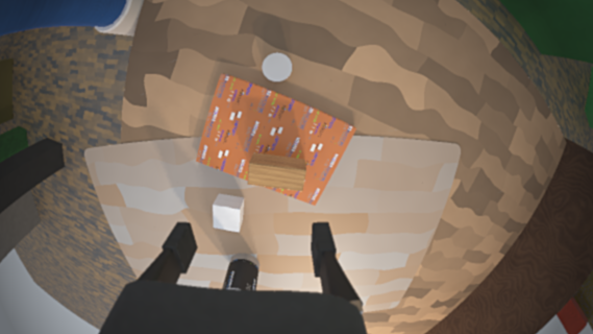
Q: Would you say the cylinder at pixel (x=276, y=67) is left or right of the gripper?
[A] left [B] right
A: [B]
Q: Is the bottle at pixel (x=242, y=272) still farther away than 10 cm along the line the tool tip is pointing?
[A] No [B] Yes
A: [B]
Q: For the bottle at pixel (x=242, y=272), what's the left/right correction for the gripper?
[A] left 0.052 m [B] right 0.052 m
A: [A]
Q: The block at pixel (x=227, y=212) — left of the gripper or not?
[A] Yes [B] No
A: [A]
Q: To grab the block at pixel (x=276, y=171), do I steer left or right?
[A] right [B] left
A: [A]
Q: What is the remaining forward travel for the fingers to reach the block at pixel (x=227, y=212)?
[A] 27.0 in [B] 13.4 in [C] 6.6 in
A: [C]
